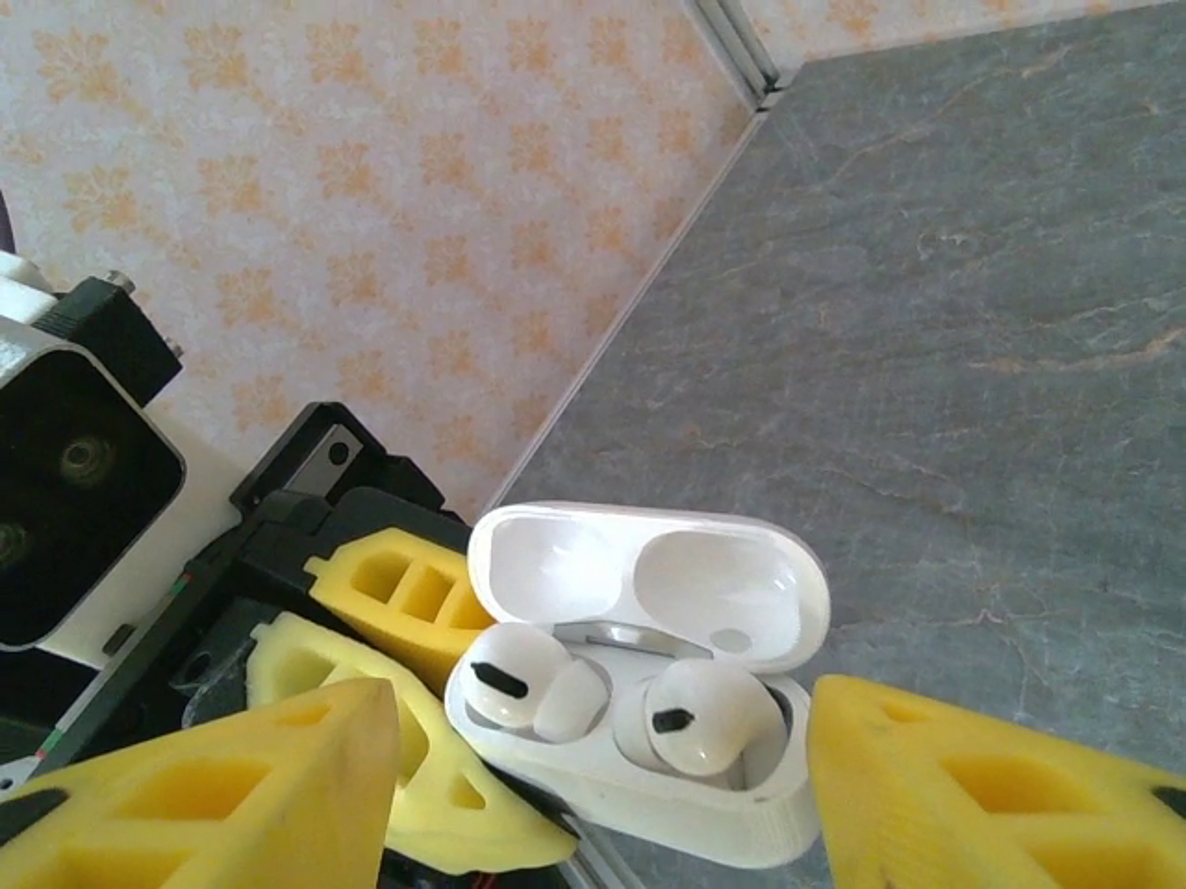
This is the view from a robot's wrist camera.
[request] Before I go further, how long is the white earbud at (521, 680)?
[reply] 2.2 cm
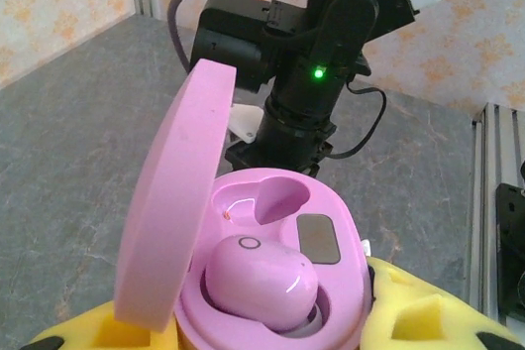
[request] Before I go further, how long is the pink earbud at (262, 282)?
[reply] 2.0 cm
